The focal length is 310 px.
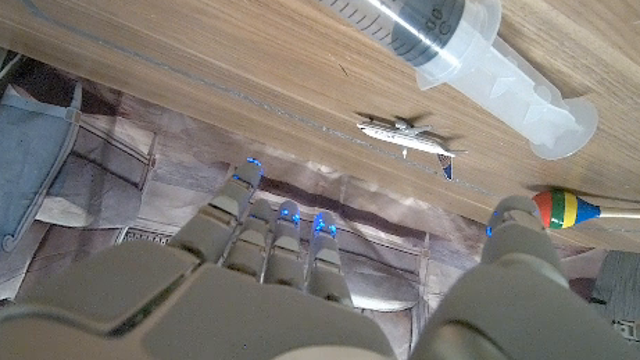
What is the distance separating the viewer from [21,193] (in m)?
0.610

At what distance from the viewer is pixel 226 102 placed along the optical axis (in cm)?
55.0

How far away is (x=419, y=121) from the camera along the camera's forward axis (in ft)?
1.324

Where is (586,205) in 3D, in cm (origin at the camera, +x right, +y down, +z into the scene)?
(39.8, 3.6, 46.4)

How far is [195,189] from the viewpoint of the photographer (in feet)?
2.341

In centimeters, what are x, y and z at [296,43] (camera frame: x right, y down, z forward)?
(-2.3, -12.3, 32.0)

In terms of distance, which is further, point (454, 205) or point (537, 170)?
point (454, 205)

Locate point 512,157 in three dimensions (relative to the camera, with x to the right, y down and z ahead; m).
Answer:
(0.262, -0.026, 0.427)

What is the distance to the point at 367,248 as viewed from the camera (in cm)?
80.2

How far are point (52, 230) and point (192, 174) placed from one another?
29.8 cm

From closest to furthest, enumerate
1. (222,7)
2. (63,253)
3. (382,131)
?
(222,7)
(382,131)
(63,253)

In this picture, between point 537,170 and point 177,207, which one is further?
point 177,207

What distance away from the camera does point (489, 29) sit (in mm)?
196

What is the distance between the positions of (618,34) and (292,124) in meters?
0.430

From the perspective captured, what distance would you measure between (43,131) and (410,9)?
2.473ft

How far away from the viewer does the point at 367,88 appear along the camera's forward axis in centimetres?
36.6

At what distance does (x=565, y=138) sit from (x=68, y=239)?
0.836 meters

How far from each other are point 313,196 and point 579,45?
0.592 meters

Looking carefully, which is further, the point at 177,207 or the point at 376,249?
the point at 376,249

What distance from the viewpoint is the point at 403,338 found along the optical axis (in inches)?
31.07

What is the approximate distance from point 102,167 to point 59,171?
83 millimetres

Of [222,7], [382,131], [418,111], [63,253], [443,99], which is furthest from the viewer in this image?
[63,253]

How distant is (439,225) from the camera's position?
35.77 inches
